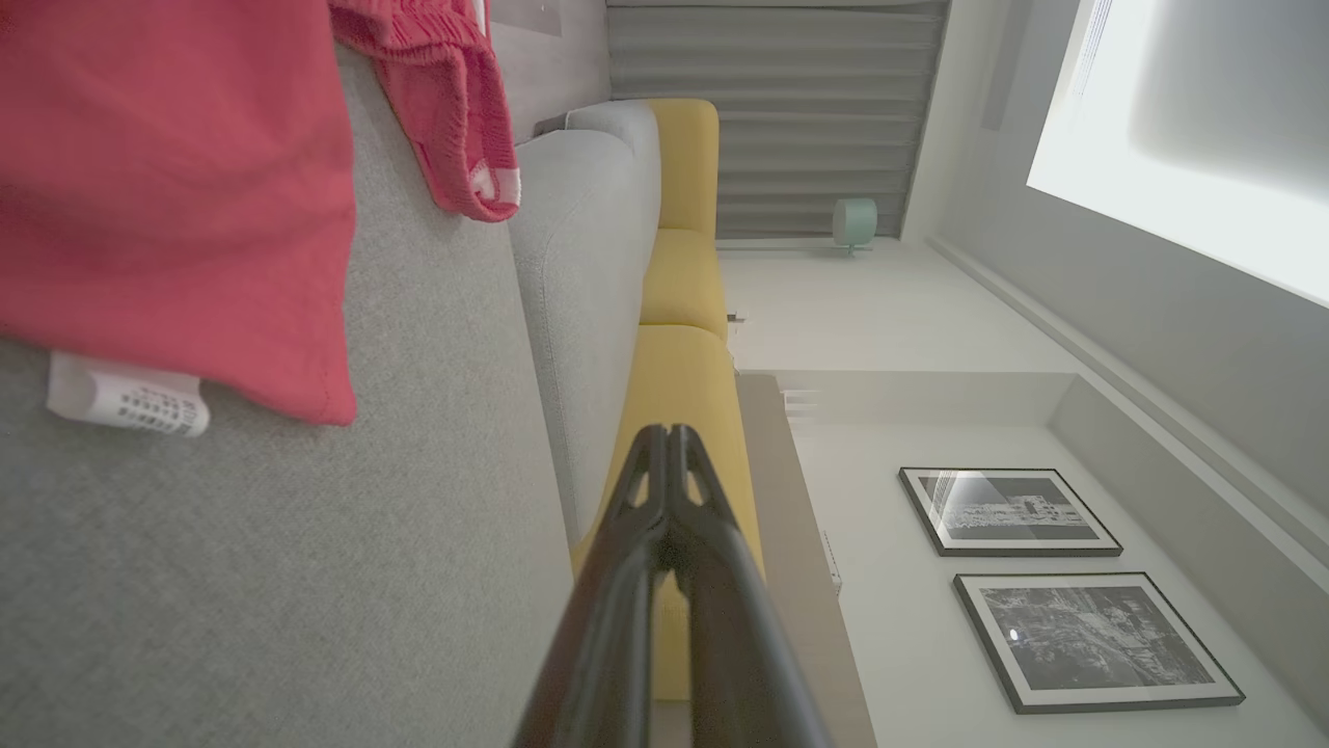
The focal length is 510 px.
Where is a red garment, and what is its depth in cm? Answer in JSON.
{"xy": [178, 193], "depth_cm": 9.6}
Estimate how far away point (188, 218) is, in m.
0.103
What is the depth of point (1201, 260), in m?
1.808
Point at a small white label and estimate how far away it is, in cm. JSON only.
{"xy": [108, 393], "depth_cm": 10.5}
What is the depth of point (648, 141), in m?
1.973
